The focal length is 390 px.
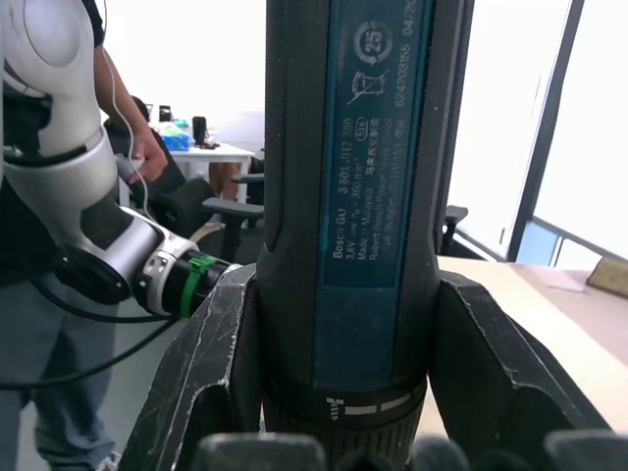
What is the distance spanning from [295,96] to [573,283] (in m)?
0.740

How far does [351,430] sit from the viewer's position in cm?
7.8

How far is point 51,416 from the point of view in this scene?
84.5cm

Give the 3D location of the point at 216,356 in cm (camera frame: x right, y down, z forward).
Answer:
(-1.6, 1.9, 6.1)

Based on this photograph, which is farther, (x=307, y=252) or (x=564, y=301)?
(x=564, y=301)

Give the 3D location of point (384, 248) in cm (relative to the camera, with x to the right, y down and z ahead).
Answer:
(1.2, 0.3, 6.8)

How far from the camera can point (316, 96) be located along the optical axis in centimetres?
6.2

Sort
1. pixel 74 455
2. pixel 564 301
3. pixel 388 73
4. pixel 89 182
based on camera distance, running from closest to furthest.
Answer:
pixel 388 73 → pixel 89 182 → pixel 564 301 → pixel 74 455

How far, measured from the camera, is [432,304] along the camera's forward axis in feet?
0.256

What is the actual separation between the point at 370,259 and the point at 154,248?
273 millimetres

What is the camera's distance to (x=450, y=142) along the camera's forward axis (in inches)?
2.64

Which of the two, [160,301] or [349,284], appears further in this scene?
[160,301]

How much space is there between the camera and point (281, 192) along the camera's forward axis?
69 millimetres

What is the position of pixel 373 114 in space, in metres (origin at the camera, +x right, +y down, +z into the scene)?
(0.009, -0.019, 0.062)

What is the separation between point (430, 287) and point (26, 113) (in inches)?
10.08

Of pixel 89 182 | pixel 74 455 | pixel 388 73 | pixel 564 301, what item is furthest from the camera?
pixel 74 455

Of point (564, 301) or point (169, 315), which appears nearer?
point (169, 315)

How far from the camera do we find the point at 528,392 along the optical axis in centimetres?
5.7

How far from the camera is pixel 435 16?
6.0 cm

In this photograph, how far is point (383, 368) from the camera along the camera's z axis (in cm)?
7.5

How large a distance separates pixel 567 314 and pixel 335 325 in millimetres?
587

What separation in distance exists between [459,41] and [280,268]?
4.9cm
